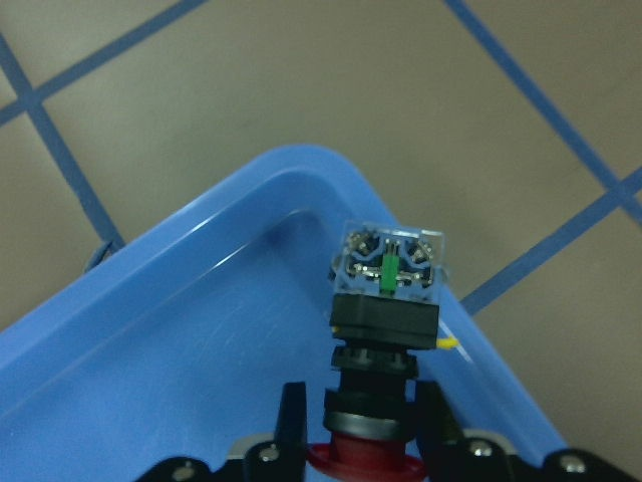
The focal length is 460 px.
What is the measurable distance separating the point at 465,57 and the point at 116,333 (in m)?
0.265

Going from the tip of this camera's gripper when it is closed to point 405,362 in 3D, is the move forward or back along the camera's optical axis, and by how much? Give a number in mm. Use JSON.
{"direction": "back", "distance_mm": 20}

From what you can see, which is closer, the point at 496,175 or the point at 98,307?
the point at 98,307

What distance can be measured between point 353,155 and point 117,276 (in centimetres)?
14.8

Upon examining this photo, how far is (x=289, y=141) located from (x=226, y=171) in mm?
42

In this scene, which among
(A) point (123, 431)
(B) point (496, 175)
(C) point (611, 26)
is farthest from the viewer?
(C) point (611, 26)

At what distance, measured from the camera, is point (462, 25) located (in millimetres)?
304

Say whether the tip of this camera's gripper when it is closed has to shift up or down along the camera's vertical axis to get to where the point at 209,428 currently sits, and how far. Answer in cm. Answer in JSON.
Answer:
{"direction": "down", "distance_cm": 3.7}

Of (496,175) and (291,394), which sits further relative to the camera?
(496,175)

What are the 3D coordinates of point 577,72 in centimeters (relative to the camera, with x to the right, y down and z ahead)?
(16.2, -10.7, 29.7)

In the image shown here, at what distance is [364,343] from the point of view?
14.4 centimetres

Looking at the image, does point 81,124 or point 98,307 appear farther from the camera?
point 81,124

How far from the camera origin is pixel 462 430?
0.124 m

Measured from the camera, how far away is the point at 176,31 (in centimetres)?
29.9

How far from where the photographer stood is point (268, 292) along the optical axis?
0.819 ft

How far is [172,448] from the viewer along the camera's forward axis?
23.4 centimetres

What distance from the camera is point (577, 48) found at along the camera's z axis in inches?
11.84

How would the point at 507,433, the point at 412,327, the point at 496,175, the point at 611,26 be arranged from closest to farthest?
the point at 412,327
the point at 507,433
the point at 496,175
the point at 611,26

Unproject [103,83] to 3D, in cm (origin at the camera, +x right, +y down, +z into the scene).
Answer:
(-13.9, -9.8, 29.0)

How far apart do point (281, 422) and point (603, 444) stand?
20.7 centimetres

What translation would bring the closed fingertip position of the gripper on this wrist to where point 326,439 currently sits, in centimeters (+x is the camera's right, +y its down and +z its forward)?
(-1.1, 4.2, 7.4)

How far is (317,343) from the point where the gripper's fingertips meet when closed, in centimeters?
8.6

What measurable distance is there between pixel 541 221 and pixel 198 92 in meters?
0.222

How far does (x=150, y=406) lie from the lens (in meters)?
0.237

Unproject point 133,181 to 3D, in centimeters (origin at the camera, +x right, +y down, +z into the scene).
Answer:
(-11.4, -3.5, 27.5)

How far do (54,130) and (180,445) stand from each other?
0.654 ft

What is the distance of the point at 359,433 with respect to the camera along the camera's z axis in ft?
0.433
